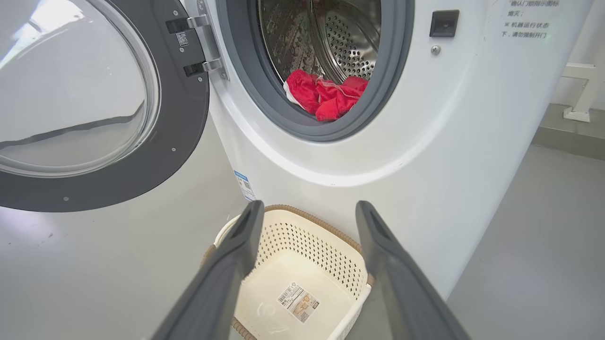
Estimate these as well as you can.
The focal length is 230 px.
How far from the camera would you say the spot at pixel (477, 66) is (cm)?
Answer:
19.3
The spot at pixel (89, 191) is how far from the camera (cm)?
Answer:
41.7
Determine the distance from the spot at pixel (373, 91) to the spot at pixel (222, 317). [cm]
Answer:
29.5
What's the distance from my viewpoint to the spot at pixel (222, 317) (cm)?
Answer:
6.1
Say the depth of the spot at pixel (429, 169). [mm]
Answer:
275
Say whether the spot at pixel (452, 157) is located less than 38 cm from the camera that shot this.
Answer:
Yep
